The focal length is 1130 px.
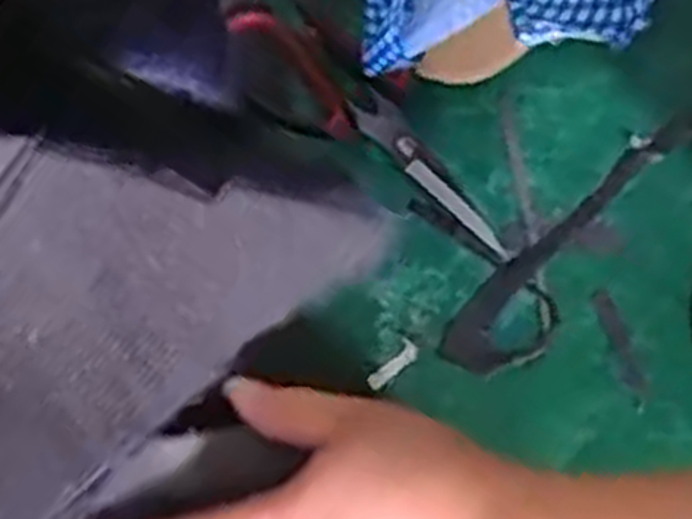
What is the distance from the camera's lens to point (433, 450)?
13.54 inches

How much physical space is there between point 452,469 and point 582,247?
260mm

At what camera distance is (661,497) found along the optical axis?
1.021 ft

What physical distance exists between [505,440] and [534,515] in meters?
0.22

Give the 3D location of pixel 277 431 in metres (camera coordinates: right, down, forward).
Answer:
(-0.024, 0.060, 0.392)

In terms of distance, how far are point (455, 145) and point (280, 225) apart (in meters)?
0.26

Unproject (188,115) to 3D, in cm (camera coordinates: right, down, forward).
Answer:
(-8.0, -7.3, 56.9)

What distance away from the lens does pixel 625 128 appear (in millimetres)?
600

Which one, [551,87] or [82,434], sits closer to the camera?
[82,434]

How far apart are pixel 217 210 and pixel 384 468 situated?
95mm

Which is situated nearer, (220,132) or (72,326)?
(72,326)

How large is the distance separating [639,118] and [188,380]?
0.33 metres

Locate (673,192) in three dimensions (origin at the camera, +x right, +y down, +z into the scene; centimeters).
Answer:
(16.8, -3.4, 58.7)

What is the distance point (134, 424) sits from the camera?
1.225 ft

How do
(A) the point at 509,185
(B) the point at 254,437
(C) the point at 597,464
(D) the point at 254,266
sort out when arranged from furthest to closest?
(A) the point at 509,185 → (C) the point at 597,464 → (B) the point at 254,437 → (D) the point at 254,266

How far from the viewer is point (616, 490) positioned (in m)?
0.32

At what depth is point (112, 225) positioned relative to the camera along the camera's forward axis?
0.37 metres

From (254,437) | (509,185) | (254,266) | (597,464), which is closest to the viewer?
(254,266)

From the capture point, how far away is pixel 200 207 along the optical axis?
0.36m

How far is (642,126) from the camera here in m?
0.60

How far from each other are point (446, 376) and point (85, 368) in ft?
0.72

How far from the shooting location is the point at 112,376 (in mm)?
375

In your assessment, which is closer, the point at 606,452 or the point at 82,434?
the point at 82,434
